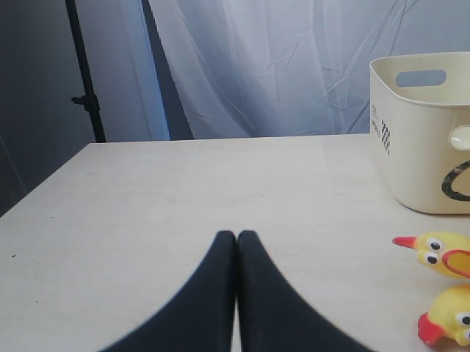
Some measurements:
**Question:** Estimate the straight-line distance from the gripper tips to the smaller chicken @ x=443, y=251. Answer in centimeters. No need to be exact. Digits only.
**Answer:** 23

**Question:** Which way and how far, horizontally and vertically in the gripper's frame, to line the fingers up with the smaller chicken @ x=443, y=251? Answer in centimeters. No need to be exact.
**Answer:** right 16 and down 10

